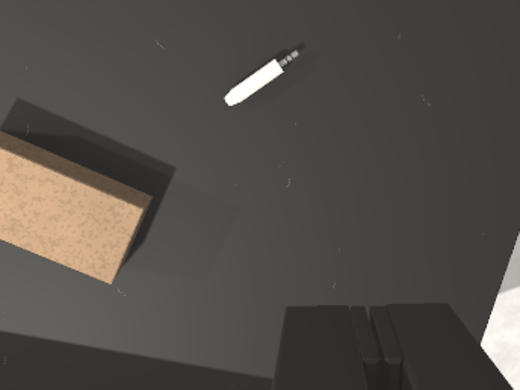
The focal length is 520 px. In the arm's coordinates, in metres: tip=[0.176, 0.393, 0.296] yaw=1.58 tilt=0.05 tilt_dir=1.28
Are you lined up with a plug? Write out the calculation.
Plug: at (257, 80)
Where the gripper would land: (289, 117)
Gap right in the picture ≈ -0.019 m
Gap up in the picture ≈ 0.025 m
Picture right, in the arm's axes = (cos(yaw), sin(yaw)) = (cos(1.58), sin(1.58)) = (-0.009, 1.000)
Picture up, in the arm's axes = (-sin(yaw), cos(yaw)) = (-1.000, -0.009)
Move = gap right × picture right + gap up × picture up = -0.019 × (-0.009, 1.000) + 0.025 × (-1.000, -0.009) = (-0.025, -0.019) m
Target = tip + move = (0.176, 0.393) + (-0.025, -0.019) = (0.151, 0.374) m
Distance to move = √((-0.025)² + (-0.019)²) = 0.031 m
Lined up (within 0.02 m)? 0.031 ≥ 0.02, so no
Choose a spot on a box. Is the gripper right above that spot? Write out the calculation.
Box: at (49, 206)
Where the gripper would land: (289, 117)
Gap right in the picture ≈ -0.151 m
Gap up in the picture ≈ -0.045 m
Picture right, in the arm's axes = (cos(yaw), sin(yaw)) = (cos(1.58), sin(1.58)) = (-0.009, 1.000)
Picture up, in the arm's axes = (-sin(yaw), cos(yaw)) = (-1.000, -0.009)
Move = gap right × picture right + gap up × picture up = -0.151 × (-0.009, 1.000) + (-0.045) × (-1.000, -0.009) = (0.046, -0.151) m
Target = tip + move = (0.176, 0.393) + (0.046, -0.151) = (0.222, 0.242) m
Distance to move = √(0.046² + (-0.151)²) = 0.158 m
Lined up (within 0.02 m)? 0.158 ≥ 0.02, so no
